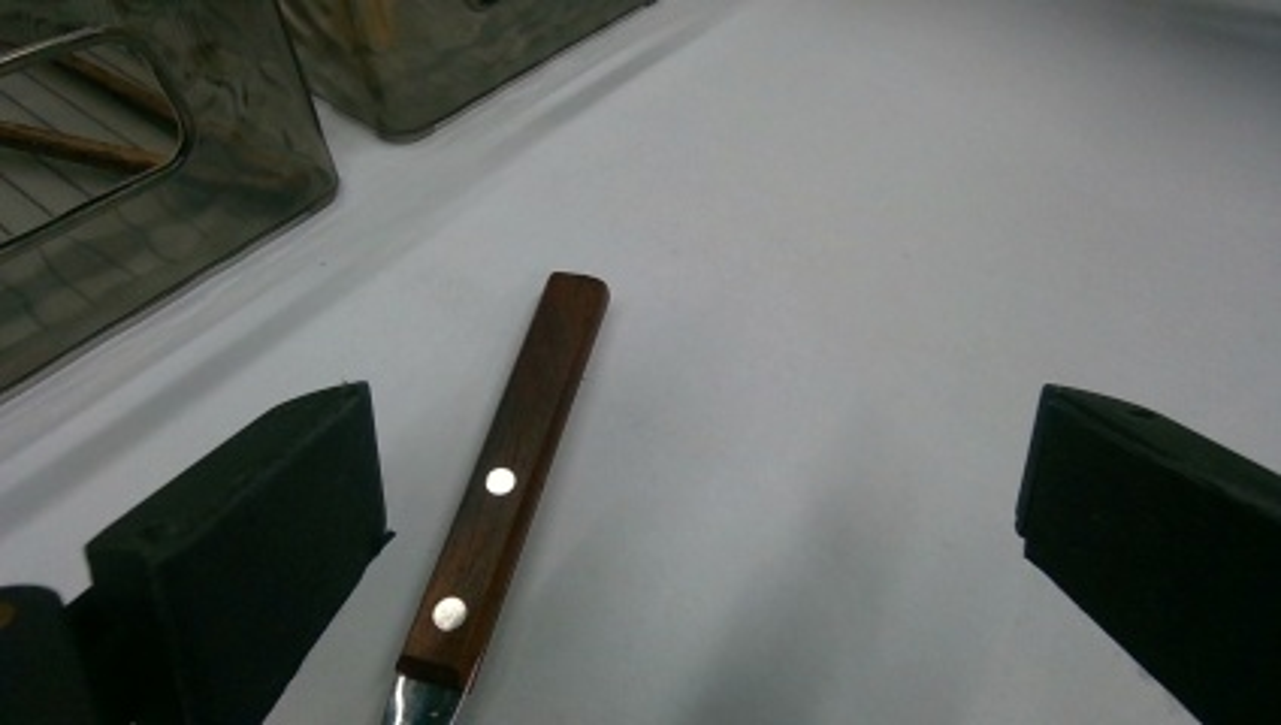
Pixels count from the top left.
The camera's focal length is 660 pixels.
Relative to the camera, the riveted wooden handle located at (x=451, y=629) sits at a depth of twelve centimetres.
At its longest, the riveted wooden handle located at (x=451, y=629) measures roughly ten centimetres.
